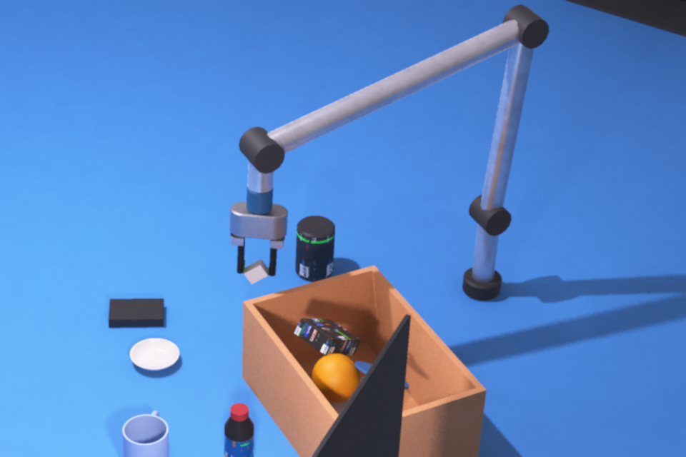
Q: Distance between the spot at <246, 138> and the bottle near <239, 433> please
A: About 0.5 m.
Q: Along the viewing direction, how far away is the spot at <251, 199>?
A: About 2.8 m.
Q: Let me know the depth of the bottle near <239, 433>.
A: About 2.7 m.
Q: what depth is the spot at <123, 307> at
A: About 3.1 m.
